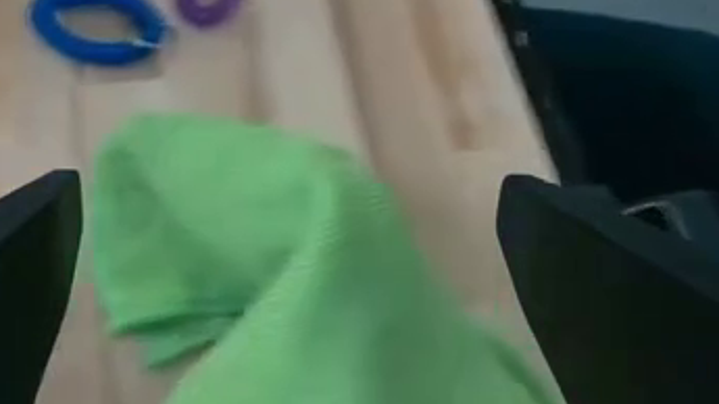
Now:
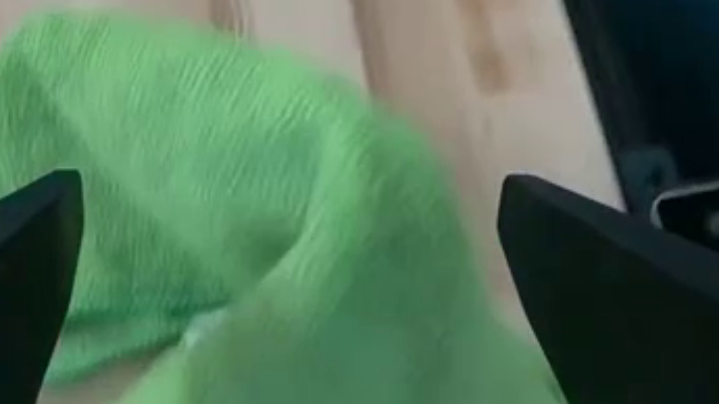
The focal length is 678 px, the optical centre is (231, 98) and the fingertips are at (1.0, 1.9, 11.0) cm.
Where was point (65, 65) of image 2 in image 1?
[150, 150]
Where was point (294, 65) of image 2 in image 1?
[298, 144]
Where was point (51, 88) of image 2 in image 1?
[141, 167]
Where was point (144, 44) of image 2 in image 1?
[201, 131]
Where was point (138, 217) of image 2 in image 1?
[205, 251]
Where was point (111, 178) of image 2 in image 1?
[185, 225]
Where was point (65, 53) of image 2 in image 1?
[149, 141]
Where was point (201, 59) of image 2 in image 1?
[239, 137]
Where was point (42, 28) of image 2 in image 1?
[134, 125]
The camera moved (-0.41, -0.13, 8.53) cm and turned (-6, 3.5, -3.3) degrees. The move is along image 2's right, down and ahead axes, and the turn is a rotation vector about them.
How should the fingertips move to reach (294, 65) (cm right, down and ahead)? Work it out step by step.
Match in image 1: (298, 144)
Lens distortion: small
With the camera's turn undone = (298, 144) rotated by (6, -3.5, 3.3) degrees = (256, 75)
Disparity in x = 256 - 294 = -38 px
Pixels from centre = 256 - 231 = 25 px
Depth = (focal length * move right - pixels from centre * move ahead) / disparity = (678 * (-0.41) - 25 * 8.53) / (-38) = (-277.98 - 213.25) / (-38) = -491.23 / (-38) = 12.9 cm
Right of the camera = (x - centre x) * depth / focal length = (294 - 231) * 12.9 / 678 = 1.2 cm
Down from the camera = (y - centre y) * depth / focal length = (65 - 98) * 12.9 / 678 = -0.6 cm
From the fingertips = (right, down, depth) - fingertips = (1.2, -0.6, 12.9) - (1.0, 1.9, 11.0) = (0.2, -2.5, 1.9) cm
Between the fingers? no
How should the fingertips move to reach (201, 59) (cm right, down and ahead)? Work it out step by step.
Match in image 1: (239, 137)
Lens distortion: small, but the point shifts too little to triangulate reliably
Depth ~ 14.1 cm
Right of the camera = (x - centre x) * depth / focal length = (201 - 231) * 14.1 / 678 = -0.6 cm
Down from the camera = (y - centre y) * depth / focal length = (59 - 98) * 14.1 / 678 = -0.8 cm
From the fingertips = (right, down, depth) - fingertips = (-0.6, -0.8, 14.1) - (1.0, 1.9, 11.0) = (-1.6, -2.7, 3.1) cm
Between the fingers? no
